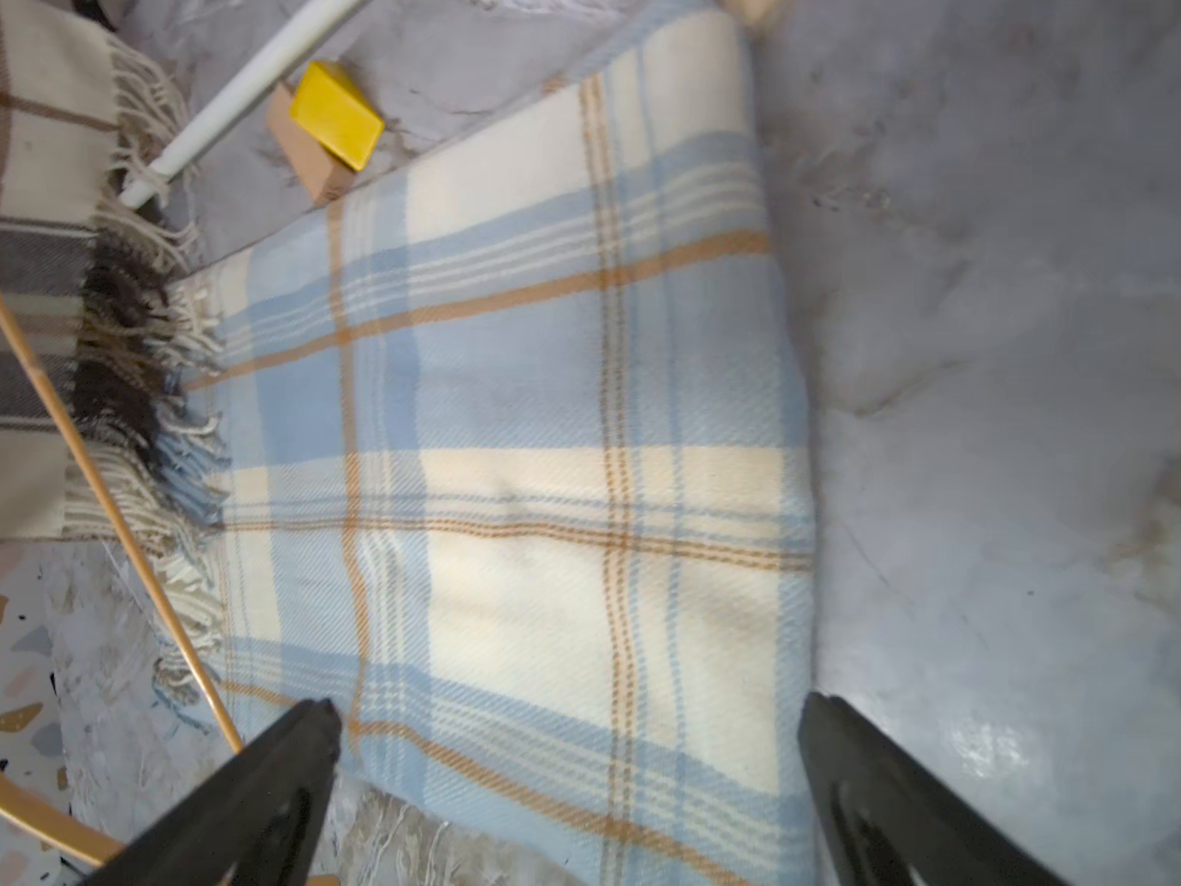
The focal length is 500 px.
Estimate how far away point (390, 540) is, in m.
0.255
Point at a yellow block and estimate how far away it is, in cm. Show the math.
Location: (329, 108)
Opposite edges: (316, 138), (358, 89)
Apparent span = sqrt((358 - 316)^2 + (138 - 89)^2) = 65 px
Physical span: about 3.3 cm
Distance from the camera = focal length * physical span / apparent span = 500 * 3.3 / 65 = 25.4 cm
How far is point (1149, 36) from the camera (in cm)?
12.6
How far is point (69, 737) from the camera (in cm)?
57.9
